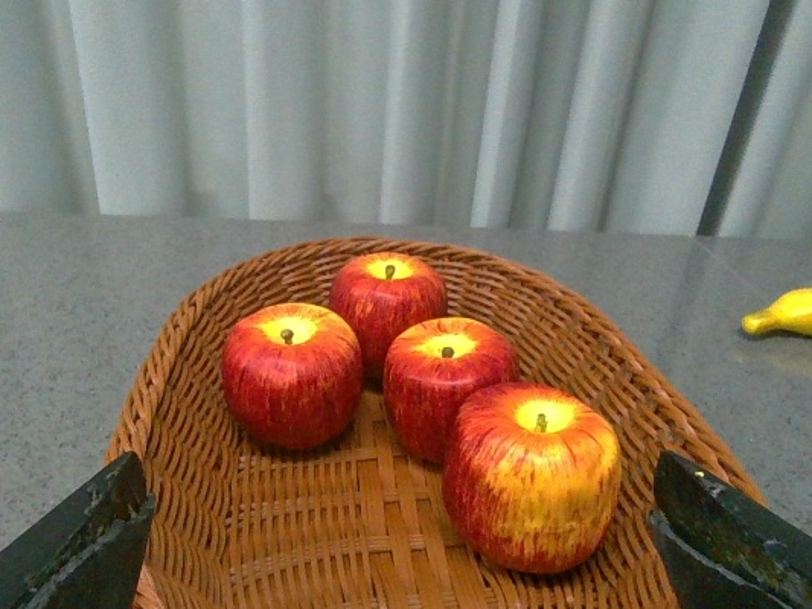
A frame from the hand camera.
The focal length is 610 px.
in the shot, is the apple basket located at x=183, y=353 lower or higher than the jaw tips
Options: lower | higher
higher
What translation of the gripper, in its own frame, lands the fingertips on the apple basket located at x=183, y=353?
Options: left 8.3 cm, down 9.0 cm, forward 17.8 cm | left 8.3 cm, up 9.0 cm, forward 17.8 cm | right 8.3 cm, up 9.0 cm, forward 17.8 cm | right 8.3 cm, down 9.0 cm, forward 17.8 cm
left 8.3 cm, down 9.0 cm, forward 17.8 cm
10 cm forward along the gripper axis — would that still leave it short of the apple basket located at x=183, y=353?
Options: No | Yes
Yes
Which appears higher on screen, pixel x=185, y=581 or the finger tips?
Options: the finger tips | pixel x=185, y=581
the finger tips
